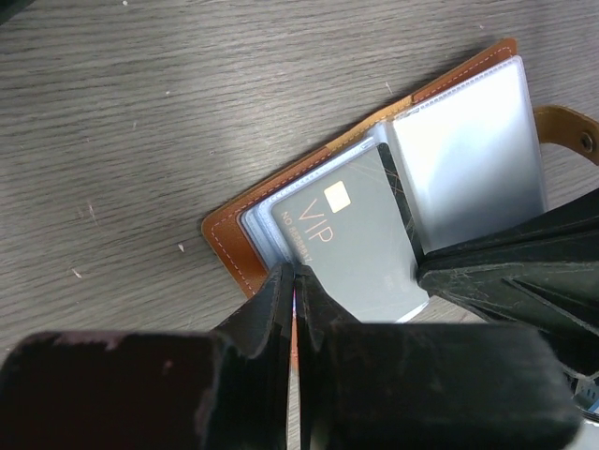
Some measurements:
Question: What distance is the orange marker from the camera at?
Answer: The camera can't see the orange marker from here.

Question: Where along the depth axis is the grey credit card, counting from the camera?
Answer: From the viewpoint of this photo, the grey credit card is 154 mm away.

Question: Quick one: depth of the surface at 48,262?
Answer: The distance between the camera and the surface at 48,262 comes out to 117 mm.

